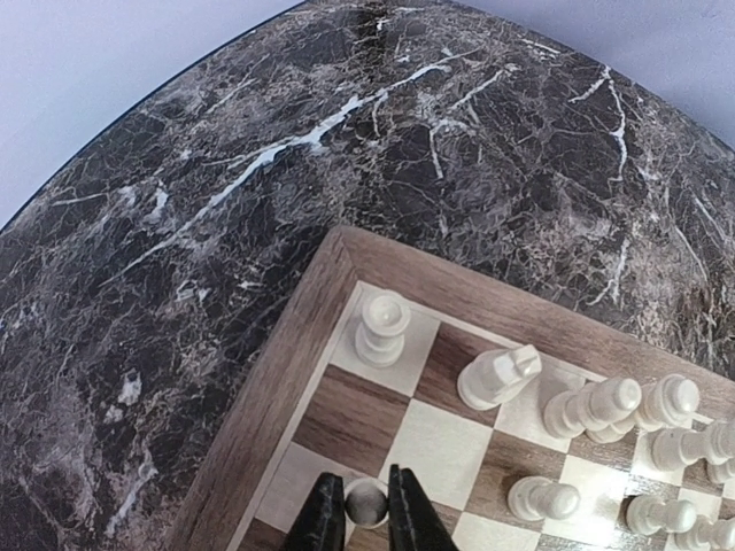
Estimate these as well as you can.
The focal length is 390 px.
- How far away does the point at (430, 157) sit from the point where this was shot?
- 22.2 centimeters
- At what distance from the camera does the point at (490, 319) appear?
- 14.0 centimeters
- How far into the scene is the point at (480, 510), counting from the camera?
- 11.0 centimeters
